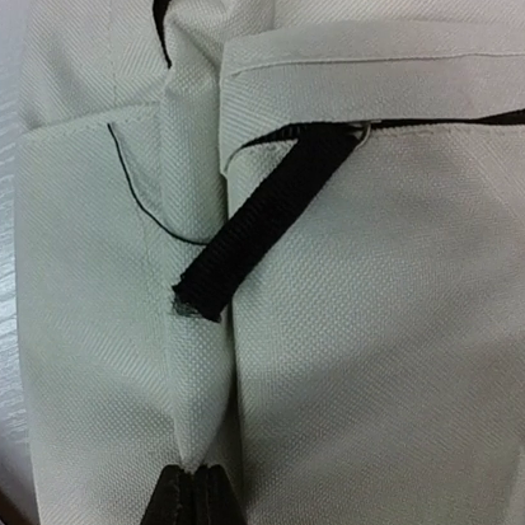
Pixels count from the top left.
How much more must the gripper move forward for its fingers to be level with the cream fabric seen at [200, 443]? 6 mm.
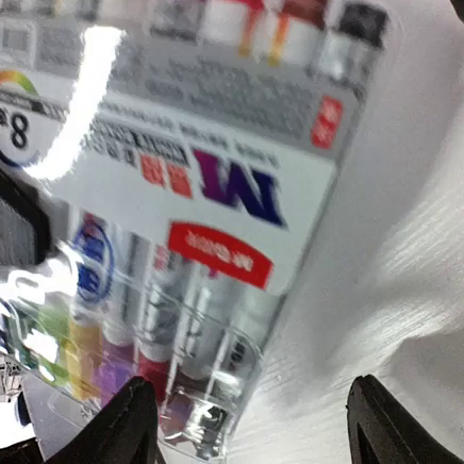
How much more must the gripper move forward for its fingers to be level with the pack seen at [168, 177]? 5 mm.
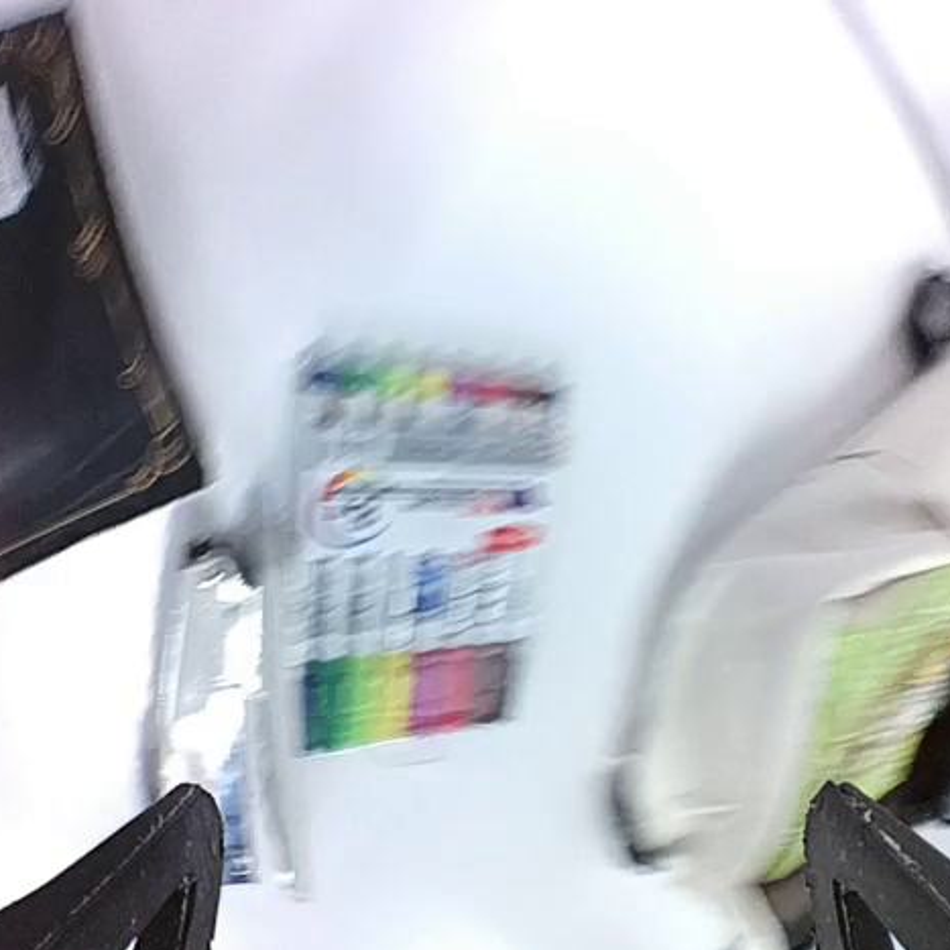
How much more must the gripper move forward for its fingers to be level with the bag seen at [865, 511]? 199 mm.
